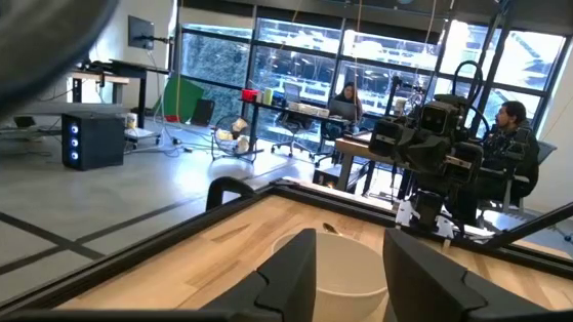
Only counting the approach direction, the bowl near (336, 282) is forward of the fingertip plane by 287 millimetres.
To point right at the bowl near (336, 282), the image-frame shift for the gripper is down.
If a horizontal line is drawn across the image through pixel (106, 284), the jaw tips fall above it.
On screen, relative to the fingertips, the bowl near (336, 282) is lower.
